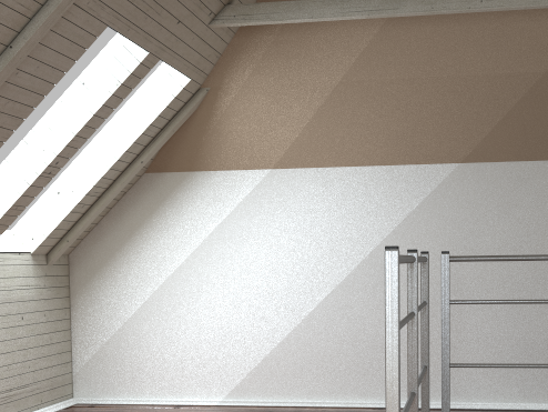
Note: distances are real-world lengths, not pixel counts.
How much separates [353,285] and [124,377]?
1.40m

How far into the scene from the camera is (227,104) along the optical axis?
520 cm

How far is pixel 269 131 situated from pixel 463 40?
111 cm

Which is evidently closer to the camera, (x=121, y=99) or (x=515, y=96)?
(x=121, y=99)

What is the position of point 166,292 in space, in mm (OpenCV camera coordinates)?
(-599, 484, 5454)

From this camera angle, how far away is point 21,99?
3.78 metres

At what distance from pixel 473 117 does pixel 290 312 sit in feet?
4.62

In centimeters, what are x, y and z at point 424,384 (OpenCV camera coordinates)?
(59, 69, 373)

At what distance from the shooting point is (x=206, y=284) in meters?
5.41

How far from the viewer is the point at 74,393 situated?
18.2 ft

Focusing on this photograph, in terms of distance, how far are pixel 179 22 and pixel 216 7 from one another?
0.86 feet

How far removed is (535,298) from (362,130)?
1257 millimetres

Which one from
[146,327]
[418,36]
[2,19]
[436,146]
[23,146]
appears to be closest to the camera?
[2,19]

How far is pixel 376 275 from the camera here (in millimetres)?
5224

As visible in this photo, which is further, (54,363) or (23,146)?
(54,363)

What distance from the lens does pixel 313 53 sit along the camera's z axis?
4.96m

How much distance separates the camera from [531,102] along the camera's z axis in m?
4.92

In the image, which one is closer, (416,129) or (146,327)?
(416,129)

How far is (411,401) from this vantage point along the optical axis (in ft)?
9.17

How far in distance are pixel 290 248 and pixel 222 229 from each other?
1.29 ft

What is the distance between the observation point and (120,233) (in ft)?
18.1

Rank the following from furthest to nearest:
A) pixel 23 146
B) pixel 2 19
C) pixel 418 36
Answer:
pixel 418 36, pixel 23 146, pixel 2 19

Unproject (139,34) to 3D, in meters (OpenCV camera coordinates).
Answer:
(-0.55, -0.69, 4.14)
